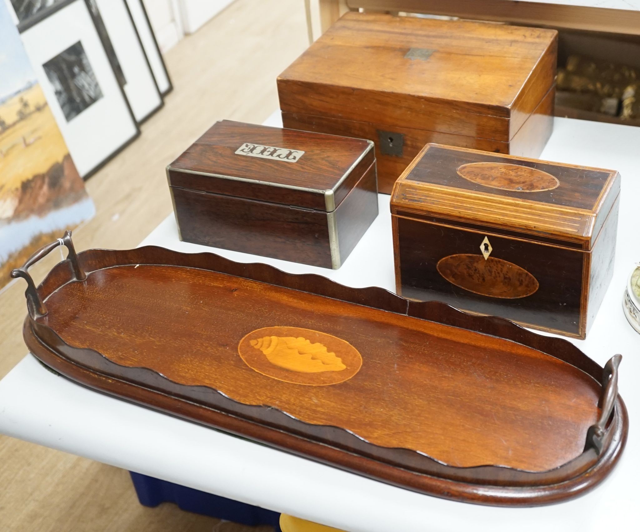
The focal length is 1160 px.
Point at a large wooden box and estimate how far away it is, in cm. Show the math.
Position in the image: (425, 86)
Endpoints: (277, 86), (554, 87)
Size in pixels = √((554 − 277)² + (87 − 86)²) = 277 px
Physical size ≈ 32.2 cm
Depth = focal length × physical size / size in pixels = 1160 × 32.2 / 277 = 134.8 cm
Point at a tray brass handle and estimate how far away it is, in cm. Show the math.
Position in the image: (604, 405)
Endpoints: (594, 448), (617, 355)
Size in pixels = √((617 − 594)² + (448 − 355)²) = 96 px
Physical size ≈ 8.2 cm
Depth = focal length × physical size / size in pixels = 1160 × 8.2 / 96 = 99.1 cm
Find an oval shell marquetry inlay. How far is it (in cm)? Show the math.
Position in the image: (299, 355)
Endpoints: (238, 346), (361, 365)
Size in pixels = √((361 − 238)² + (365 − 346)²) = 124 px
Physical size ≈ 12.2 cm
Depth = focal length × physical size / size in pixels = 1160 × 12.2 / 124 = 114.1 cm
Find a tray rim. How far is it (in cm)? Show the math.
Position in the image: (387, 304)
Endpoints: (42, 291), (619, 452)
Size in pixels = √((619 − 42)² + (452 − 291)²) = 599 px
Physical size ≈ 57.6 cm
Depth = focal length × physical size / size in pixels = 1160 × 57.6 / 599 = 111.5 cm
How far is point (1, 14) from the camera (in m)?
1.888
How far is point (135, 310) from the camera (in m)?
1.213
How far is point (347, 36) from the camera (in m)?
1.444
